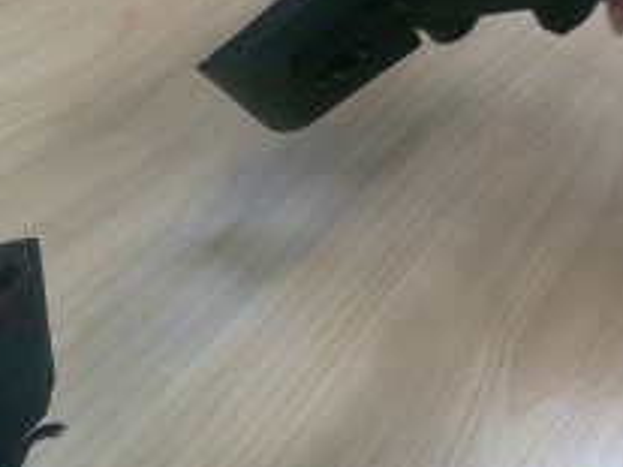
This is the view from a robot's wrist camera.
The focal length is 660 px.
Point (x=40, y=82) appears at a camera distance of 26.4 centimetres.
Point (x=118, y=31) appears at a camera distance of 28.8 centimetres.
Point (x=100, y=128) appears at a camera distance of 25.3 centimetres.
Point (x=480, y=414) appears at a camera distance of 20.4 centimetres.
